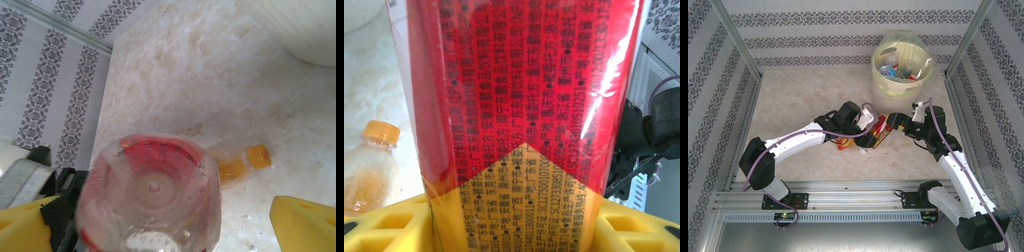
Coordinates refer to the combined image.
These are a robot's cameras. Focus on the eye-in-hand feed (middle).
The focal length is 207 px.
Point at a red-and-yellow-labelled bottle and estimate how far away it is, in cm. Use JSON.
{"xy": [523, 105], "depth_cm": 5.0}
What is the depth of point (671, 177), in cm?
42.7
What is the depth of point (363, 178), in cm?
18.0
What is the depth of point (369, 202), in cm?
16.5
